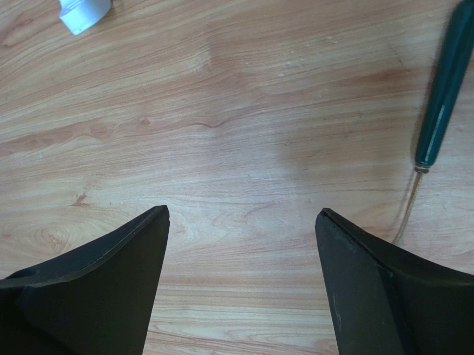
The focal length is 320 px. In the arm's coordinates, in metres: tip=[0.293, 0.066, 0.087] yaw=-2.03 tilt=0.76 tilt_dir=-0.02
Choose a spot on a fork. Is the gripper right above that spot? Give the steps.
Fork: at (447, 81)
Spot straight below the gripper: (282, 180)
Gap right in the image ≈ 0.088 m
Gap up in the image ≈ 0.060 m
Image right, in the arm's axes = (cos(yaw), sin(yaw)) = (cos(-2.03), sin(-2.03)) = (-0.443, -0.896)
Image up, in the arm's axes = (-sin(yaw), cos(yaw)) = (0.896, -0.443)
Move = gap right × image right + gap up × image up = 0.088 × (-0.443, -0.896) + 0.060 × (0.896, -0.443) = (0.015, -0.105) m
New position = tip + move = (0.293, 0.066) + (0.015, -0.105) = (0.308, -0.039) m
Length of the move = √(0.015² + (-0.105)²) = 0.106 m
Lined up (within 0.02 m)? 0.106 ≥ 0.02, so no
